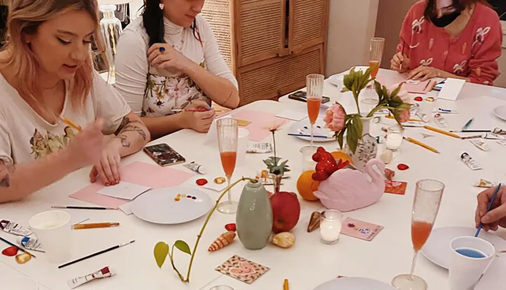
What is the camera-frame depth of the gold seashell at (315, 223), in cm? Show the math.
Edges: (316, 210), (310, 232)
Physical size parallel to the image plane ≈ 5.7 cm
Size in pixels = √((316 - 310)² + (232 - 210)²) = 23 px
Focal length ≈ 500 px
Depth = focal length · physical size / size in pixels = 500 · 5.7 / 23 = 123.9 cm
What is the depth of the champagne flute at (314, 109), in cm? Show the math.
Edges: (313, 73), (313, 144)
Physical size parallel to the image plane ≈ 24.5 cm
Size in pixels = 144 - 73 = 71 px
Depth = focal length · physical size / size in pixels = 500 · 24.5 / 71 = 172.5 cm
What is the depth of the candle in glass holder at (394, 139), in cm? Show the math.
Edges: (394, 125), (394, 151)
Physical size parallel to the image plane ≈ 9.0 cm
Size in pixels = 151 - 125 = 26 px
Depth = focal length · physical size / size in pixels = 500 · 9.0 / 26 = 173.1 cm
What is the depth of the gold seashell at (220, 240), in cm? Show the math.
Edges: (207, 249), (236, 233)
Physical size parallel to the image plane ≈ 7.8 cm
Size in pixels = √((236 - 207)² + (249 - 233)²) = 33 px
Depth = focal length · physical size / size in pixels = 500 · 7.8 / 33 = 118.2 cm
